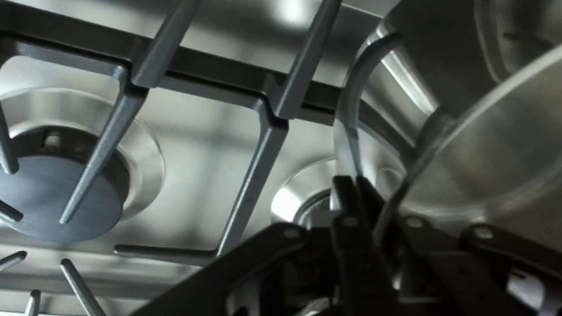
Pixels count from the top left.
Quick one: depth of the point at <116, 153>?
[1] 15.4 cm [2] 7.7 cm [3] 30.7 cm
3
Depth estimate for the point at <232, 240>, please.
[1] 52.6 cm [2] 29.1 cm
2
Could you check if the point at <507, 245> is closer to the camera than 20 cm?
[1] No [2] Yes
2
How far does the camera sit from the point at <276, 38>?
[1] 86.1 cm [2] 30.5 cm [3] 51.3 cm
2
Let me know the depth of the point at <231, 311>.
[1] 4.8 cm [2] 2.5 cm [3] 9.4 cm [4] 18.4 cm
3
distance camera the point at <90, 91>
[1] 28.6 cm [2] 17.1 cm
1
From the point at <507, 245>, how far is the point at <231, 311>?
[1] 4.1 cm [2] 7.7 cm
2
How far back from the lens is the point at <164, 29>?
[1] 30.4 cm [2] 19.1 cm
2
